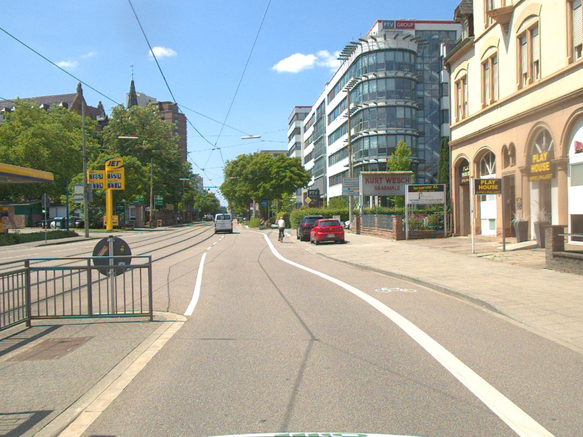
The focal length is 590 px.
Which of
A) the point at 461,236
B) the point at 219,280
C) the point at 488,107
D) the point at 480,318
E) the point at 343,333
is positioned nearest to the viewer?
the point at 343,333

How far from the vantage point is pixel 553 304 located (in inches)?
369

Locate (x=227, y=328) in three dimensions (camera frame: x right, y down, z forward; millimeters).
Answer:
(-860, 1408, 7882)

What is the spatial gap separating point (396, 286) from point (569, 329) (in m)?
5.10

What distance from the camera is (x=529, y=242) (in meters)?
21.0

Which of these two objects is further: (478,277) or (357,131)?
(357,131)

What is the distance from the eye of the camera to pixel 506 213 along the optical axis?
82.4 ft

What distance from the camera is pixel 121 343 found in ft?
22.6

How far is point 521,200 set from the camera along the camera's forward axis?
23320 mm

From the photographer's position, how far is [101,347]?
22.4ft

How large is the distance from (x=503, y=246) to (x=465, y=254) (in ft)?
8.80

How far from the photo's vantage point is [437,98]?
71.7 metres

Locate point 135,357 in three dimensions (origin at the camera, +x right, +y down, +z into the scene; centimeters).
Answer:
(-166, 141, 628)

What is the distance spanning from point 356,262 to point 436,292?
7.77m

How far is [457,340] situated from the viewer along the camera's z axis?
721 cm

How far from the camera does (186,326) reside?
8.04m

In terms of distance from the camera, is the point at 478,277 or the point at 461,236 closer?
the point at 478,277

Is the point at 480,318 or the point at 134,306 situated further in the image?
the point at 134,306

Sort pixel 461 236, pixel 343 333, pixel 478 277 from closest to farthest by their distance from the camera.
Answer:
pixel 343 333
pixel 478 277
pixel 461 236

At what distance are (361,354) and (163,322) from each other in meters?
3.16

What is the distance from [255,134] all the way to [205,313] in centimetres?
4263

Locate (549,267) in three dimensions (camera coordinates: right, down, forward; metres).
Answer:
(6.28, 1.13, 14.36)

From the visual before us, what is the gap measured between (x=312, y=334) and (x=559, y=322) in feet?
12.1
